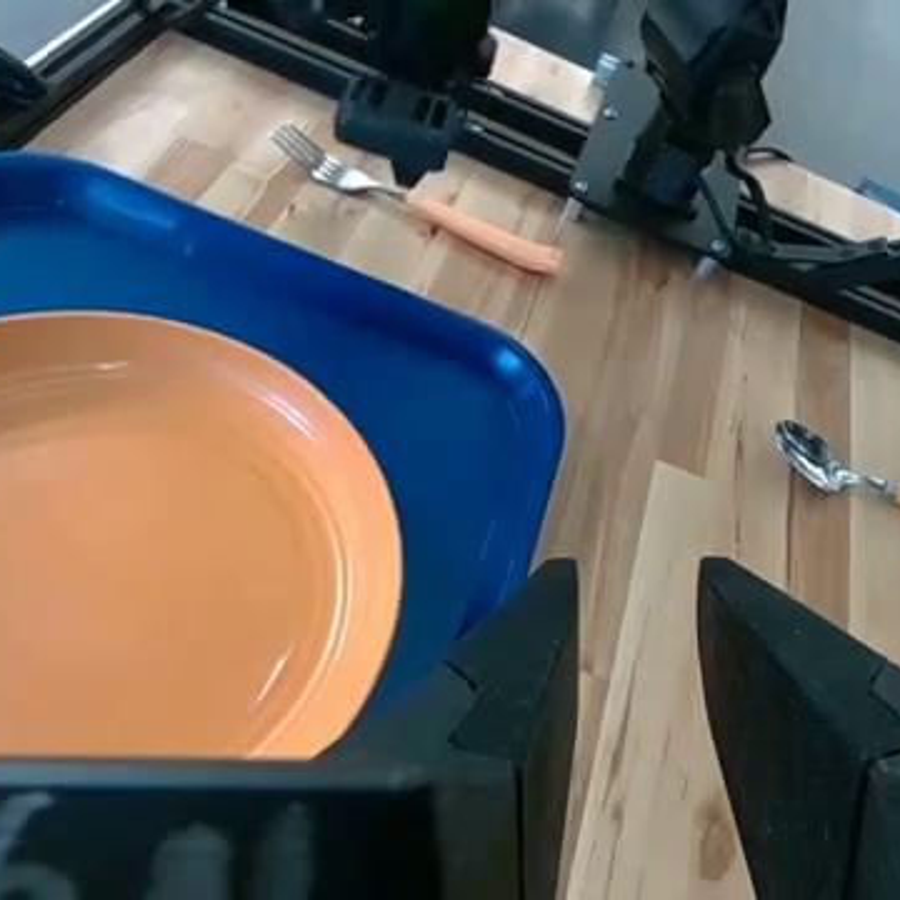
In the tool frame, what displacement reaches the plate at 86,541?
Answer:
left 222 mm, down 97 mm, forward 218 mm
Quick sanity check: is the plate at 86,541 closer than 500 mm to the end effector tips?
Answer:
yes
